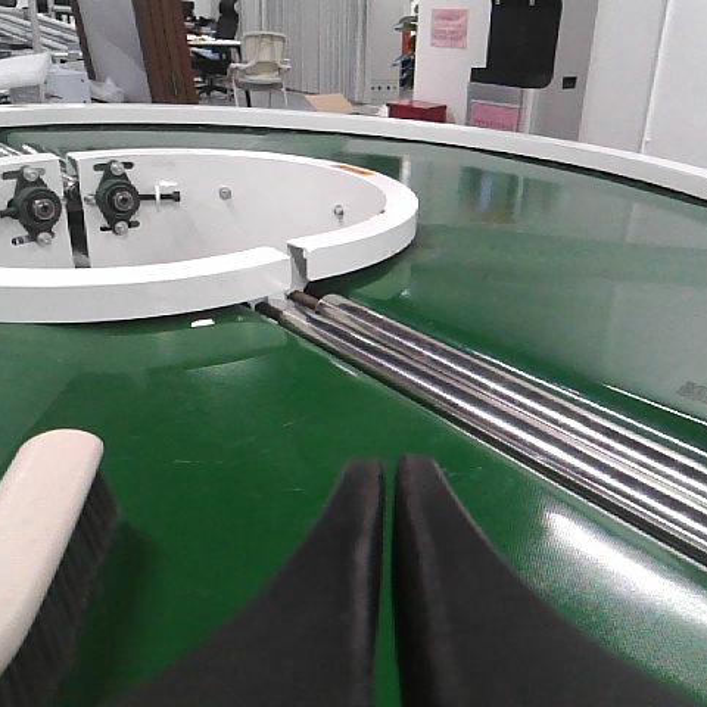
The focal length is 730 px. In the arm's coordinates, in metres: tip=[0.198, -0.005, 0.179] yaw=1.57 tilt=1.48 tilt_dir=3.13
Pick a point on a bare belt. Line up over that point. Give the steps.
Bare belt: pixel (240, 427)
Where the gripper would land: (378, 635)
Error right in the image ≈ -0.078 m
Error up in the image ≈ 0.291 m
Image right, in the arm's axes = (cos(yaw), sin(yaw)) = (cos(1.57), sin(1.57)) = (0.001, 1.000)
Image up, in the arm's axes = (-sin(yaw), cos(yaw)) = (-1.000, 0.001)
Move = error right × image right + error up × image up = -0.078 × (0.001, 1.000) + 0.291 × (-1.000, 0.001) = (-0.291, -0.078) m
New position = tip + move = (0.198, -0.005) + (-0.291, -0.078) = (-0.093, -0.083) m
Distance to move = √((-0.291)² + (-0.078)²) = 0.301 m
Lined up already (within 0.02 m)? 0.301 ≥ 0.02, so no
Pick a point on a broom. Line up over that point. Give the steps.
Broom: pixel (5, 575)
Where the gripper would land: (378, 635)
Error right in the image ≈ -0.126 m
Error up in the image ≈ 0.100 m
Image right, in the arm's axes = (cos(yaw), sin(yaw)) = (cos(1.57), sin(1.57)) = (0.001, 1.000)
Image up, in the arm's axes = (-sin(yaw), cos(yaw)) = (-1.000, 0.001)
Move = error right × image right + error up × image up = -0.126 × (0.001, 1.000) + 0.100 × (-1.000, 0.001) = (-0.100, -0.126) m
New position = tip + move = (0.198, -0.005) + (-0.100, -0.126) = (0.098, -0.131) m
Distance to move = √((-0.100)² + (-0.126)²) = 0.161 m
Lined up already (within 0.02 m)? 0.161 ≥ 0.02, so no
